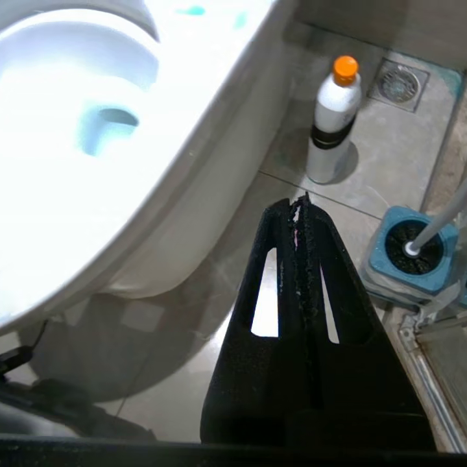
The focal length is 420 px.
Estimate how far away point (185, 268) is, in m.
0.712
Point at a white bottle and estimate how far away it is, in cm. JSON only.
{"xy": [336, 102], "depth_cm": 57.8}
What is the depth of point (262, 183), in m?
0.801
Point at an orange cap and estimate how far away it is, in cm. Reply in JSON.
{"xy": [345, 67], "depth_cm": 55.3}
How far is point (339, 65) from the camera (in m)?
0.554
